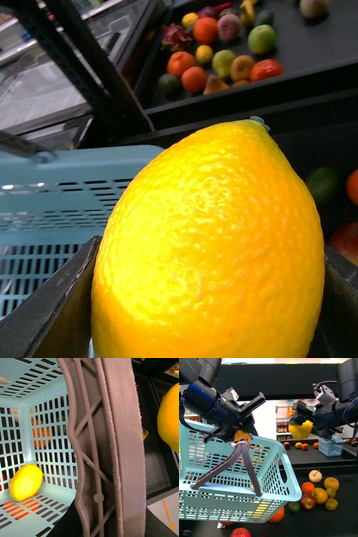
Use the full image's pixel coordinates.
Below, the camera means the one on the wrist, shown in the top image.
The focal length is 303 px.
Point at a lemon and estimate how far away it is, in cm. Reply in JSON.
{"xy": [209, 252], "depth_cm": 6.5}
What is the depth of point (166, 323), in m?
0.063
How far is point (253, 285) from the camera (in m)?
0.063
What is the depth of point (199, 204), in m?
0.069
